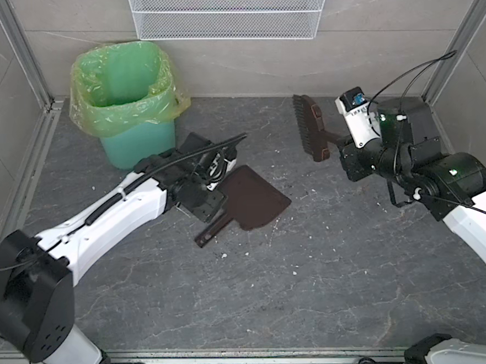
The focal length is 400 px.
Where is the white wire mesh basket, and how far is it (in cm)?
(163, 9), 95.5 cm
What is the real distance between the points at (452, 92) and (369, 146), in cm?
73.2
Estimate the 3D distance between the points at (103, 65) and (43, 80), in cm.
33.7
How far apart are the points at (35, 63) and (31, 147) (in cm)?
24.6
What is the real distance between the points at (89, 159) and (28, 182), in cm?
16.5
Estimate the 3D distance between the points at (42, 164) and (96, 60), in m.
0.340
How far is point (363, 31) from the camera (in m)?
1.087
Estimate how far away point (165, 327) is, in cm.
82.3
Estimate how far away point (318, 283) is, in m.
0.877
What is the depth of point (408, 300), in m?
0.858
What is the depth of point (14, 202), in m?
1.065
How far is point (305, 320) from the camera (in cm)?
83.3
